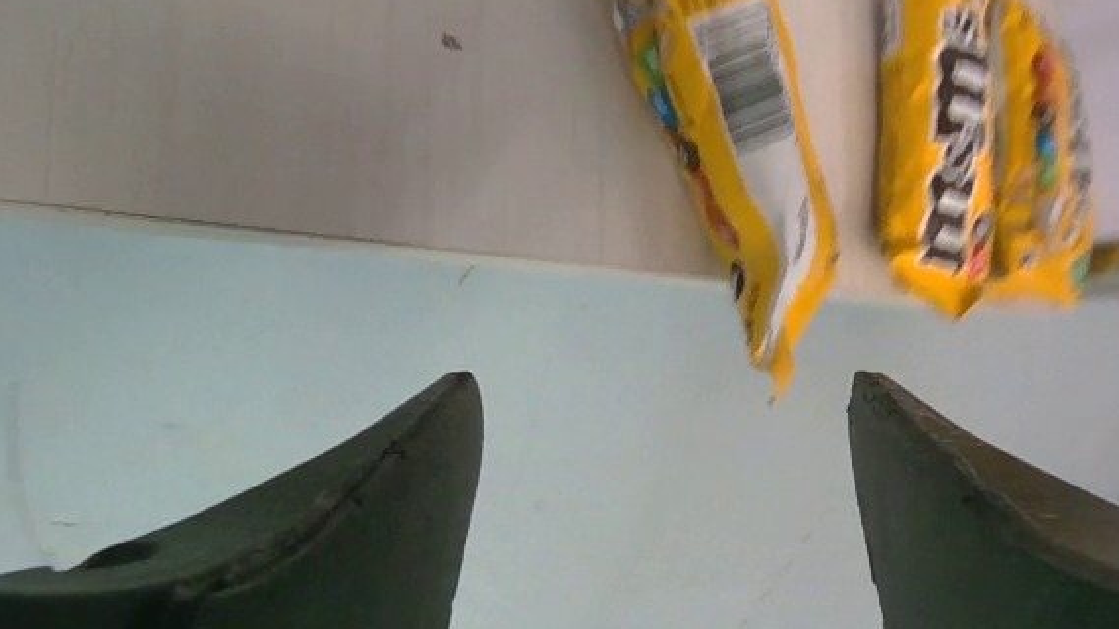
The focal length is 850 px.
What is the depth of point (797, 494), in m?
0.338
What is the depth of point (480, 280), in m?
0.249
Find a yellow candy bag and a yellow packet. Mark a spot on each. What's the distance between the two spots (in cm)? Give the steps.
Yellow candy bag: at (701, 24), depth ≈ 18.0 cm
Yellow packet: at (937, 59), depth ≈ 25.9 cm
Difference across the image ≈ 7.6 cm
Depth difference = 25.9 − 18.0 = 7.9 cm
Straight-line distance = √(difference across the image² + depth difference²) = √(7.6² + 7.9²) = 11.0 cm
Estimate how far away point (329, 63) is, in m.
0.157
